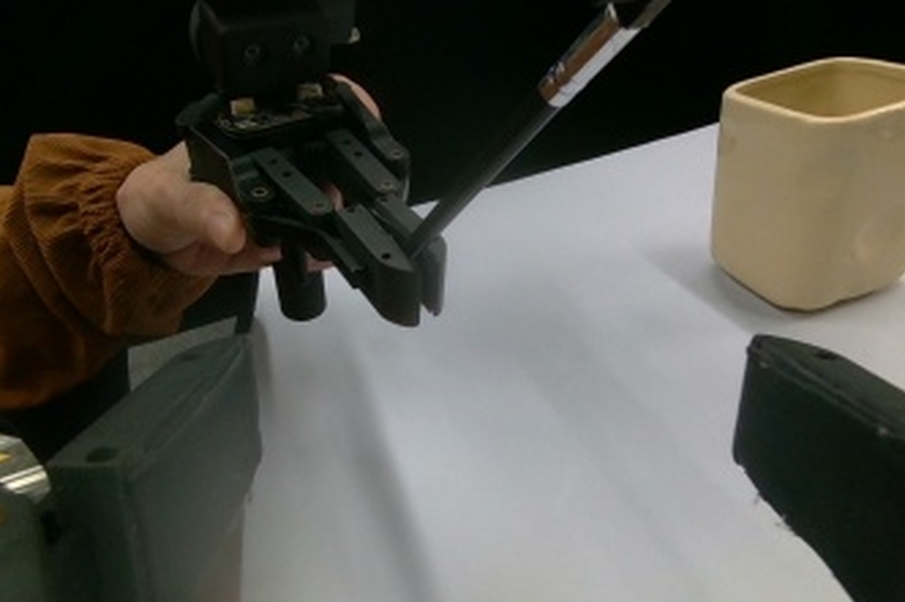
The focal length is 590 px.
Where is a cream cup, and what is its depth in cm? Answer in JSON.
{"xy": [830, 178], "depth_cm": 27.1}
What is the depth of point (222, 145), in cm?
21.2
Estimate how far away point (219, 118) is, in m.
0.224
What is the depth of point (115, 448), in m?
0.061
